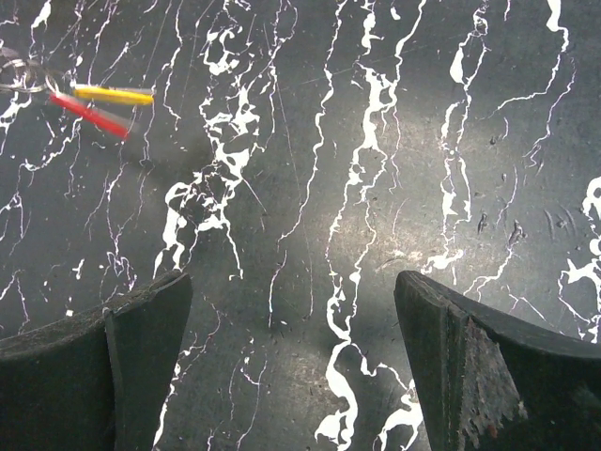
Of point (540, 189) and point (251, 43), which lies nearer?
point (540, 189)

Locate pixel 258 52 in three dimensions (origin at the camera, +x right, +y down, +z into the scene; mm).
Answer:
(-34, -140, 292)

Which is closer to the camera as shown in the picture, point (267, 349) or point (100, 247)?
point (267, 349)

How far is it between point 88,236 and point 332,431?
0.763 feet

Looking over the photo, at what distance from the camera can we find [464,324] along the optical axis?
0.291 feet

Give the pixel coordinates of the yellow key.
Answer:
[113,94]

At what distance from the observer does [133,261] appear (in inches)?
11.02

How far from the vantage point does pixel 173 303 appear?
122mm

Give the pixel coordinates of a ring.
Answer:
(19, 75)

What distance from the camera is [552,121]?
9.58 inches

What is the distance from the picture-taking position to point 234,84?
291mm

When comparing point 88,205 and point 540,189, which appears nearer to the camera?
point 540,189

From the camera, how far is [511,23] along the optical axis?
0.852 feet

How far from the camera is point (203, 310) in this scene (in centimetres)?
26.4

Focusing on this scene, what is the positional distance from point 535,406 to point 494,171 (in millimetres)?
213

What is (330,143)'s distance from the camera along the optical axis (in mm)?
268

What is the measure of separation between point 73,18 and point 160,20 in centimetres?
8.8

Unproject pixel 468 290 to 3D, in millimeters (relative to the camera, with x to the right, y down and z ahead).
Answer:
(107, 39, 235)

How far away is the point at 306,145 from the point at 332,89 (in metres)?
0.047
